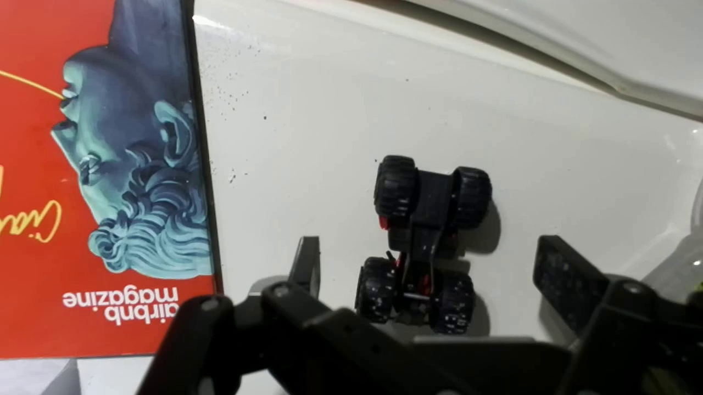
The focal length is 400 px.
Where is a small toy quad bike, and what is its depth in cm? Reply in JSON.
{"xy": [430, 204], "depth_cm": 19.1}
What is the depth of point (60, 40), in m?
0.209
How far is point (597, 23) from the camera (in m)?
0.232
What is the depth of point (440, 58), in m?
0.220
